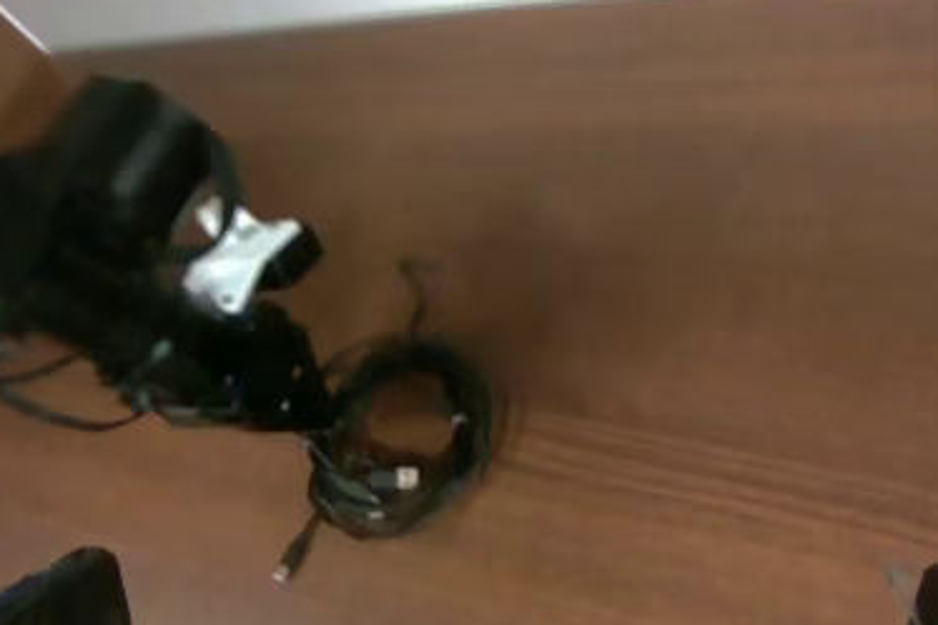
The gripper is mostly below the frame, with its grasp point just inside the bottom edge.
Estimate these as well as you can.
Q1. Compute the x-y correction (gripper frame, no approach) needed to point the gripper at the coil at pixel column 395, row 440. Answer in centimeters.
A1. Left by 8.6 cm, down by 23.0 cm.

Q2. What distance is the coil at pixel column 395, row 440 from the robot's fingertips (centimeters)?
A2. 44.1 cm.

